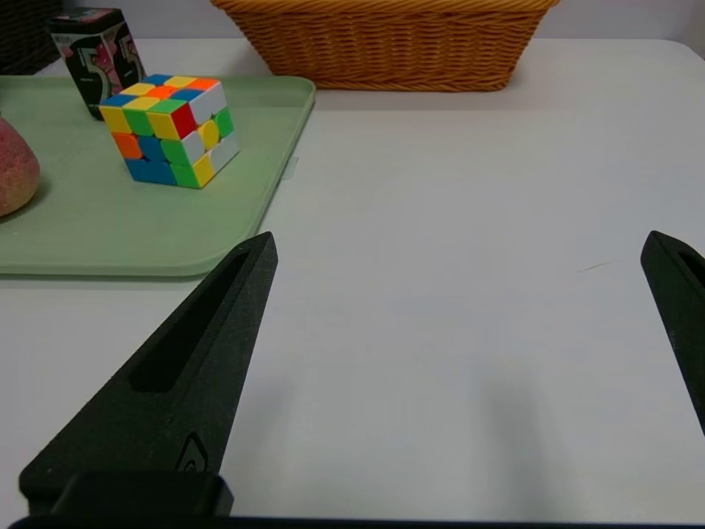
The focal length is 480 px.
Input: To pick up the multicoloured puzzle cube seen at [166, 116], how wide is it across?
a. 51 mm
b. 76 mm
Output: b.
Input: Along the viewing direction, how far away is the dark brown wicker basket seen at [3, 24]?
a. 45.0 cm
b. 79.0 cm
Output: a.
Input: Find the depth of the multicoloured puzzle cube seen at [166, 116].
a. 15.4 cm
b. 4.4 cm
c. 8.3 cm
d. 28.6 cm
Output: d.
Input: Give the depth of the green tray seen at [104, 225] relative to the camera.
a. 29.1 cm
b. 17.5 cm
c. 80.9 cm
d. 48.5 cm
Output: a.
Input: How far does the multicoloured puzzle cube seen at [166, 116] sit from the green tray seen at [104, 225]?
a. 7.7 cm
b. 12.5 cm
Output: a.
